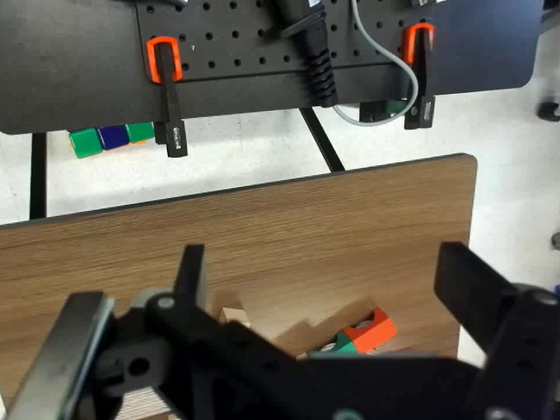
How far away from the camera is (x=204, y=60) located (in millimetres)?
425

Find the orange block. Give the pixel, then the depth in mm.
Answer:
[372, 332], 592 mm

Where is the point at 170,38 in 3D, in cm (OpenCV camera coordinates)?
(-10.5, -16.3, 40.1)

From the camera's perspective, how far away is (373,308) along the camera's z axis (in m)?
0.602

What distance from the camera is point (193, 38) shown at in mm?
415

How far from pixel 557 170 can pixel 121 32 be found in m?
1.825

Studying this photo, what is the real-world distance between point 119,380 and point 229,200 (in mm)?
392

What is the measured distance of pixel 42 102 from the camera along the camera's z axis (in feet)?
1.292

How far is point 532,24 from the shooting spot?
1.777 feet

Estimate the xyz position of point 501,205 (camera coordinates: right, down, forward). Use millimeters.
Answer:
(853, -19, 1715)

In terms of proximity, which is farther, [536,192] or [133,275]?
[536,192]

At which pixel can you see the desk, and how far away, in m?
(284,222), 0.519 m

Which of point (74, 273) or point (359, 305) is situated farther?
point (359, 305)

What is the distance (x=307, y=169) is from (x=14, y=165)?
87.9 centimetres

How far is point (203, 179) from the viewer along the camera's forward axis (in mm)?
1335

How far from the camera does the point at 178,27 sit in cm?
40.8

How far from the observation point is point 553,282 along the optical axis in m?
1.947

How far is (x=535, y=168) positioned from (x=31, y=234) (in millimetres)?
1784

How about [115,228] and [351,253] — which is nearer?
[115,228]

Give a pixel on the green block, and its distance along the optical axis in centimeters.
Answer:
(343, 343), 58.9 centimeters
